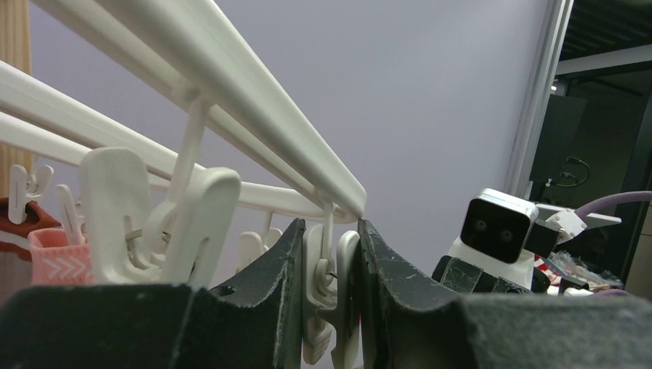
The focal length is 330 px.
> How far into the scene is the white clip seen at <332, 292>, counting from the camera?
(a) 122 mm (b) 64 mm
(a)
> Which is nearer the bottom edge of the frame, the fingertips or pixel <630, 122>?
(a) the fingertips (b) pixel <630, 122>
(a)
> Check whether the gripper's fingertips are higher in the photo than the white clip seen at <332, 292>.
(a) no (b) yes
(b)
